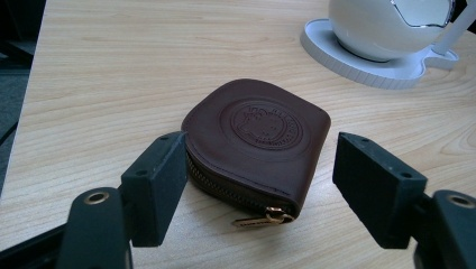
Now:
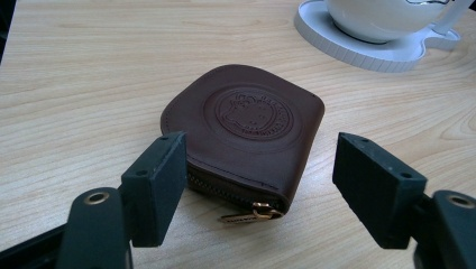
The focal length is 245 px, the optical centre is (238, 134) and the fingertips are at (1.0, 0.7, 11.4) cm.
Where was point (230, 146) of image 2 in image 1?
[245, 154]
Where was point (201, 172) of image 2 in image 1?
[219, 177]
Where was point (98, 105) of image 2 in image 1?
[119, 114]
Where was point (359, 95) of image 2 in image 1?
[363, 110]
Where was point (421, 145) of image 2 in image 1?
[422, 158]
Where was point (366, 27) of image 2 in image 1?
[369, 46]
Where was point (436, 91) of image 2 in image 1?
[436, 108]
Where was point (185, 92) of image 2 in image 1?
[203, 103]
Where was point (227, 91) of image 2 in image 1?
[241, 103]
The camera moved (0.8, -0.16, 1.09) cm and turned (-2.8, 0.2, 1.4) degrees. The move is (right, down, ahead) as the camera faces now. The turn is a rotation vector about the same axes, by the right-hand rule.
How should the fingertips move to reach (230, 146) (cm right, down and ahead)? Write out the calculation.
In image 1: (245, 154)
Lens distortion: small
With the camera's turn undone = (245, 154) rotated by (2.8, -0.2, -1.4) degrees = (244, 142)
Parallax in x = 244 - 230 = 14 px
Pixels from centre = 244 - 238 = 6 px
Depth = (focal length * move right - pixels from centre * move ahead) / parallax = (245 * 0.8 - 6 * 1.09) / 14 = (196 - 6.54) / 14 = 189.46 / 14 = 13.5 cm
Right of the camera = (x - centre x) * depth / focal length = (230 - 238) * 13.5 / 245 = -0.4 cm
Down from the camera = (y - centre y) * depth / focal length = (146 - 134) * 13.5 / 245 = 0.7 cm
From the fingertips = (right, down, depth) - fingertips = (-0.4, 0.7, 13.5) - (1.0, 0.7, 11.4) = (-1.4, 0.0, 2.1) cm
If I closed now, would that point be between the fingertips? no
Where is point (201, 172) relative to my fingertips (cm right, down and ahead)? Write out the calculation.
In image 1: (219, 177)
Lens distortion: small
With the camera's turn undone = (219, 177) rotated by (2.8, -0.2, -1.4) degrees = (219, 165)
Parallax in x = 219 - 201 = 18 px
Pixels from centre = 219 - 238 = -19 px
Depth = (focal length * move right - pixels from centre * move ahead) / parallax = (245 * 0.8 - (-19) * 1.09) / 18 = (196 - (-20.71)) / 18 = 216.71 / 18 = 12.0 cm
Right of the camera = (x - centre x) * depth / focal length = (201 - 238) * 12.0 / 245 = -1.8 cm
Down from the camera = (y - centre y) * depth / focal length = (172 - 134) * 12.0 / 245 = 1.9 cm
From the fingertips = (right, down, depth) - fingertips = (-1.8, 1.9, 12.0) - (1.0, 0.7, 11.4) = (-2.8, 1.2, 0.6) cm
If I closed now, would that point be between the fingertips? maybe
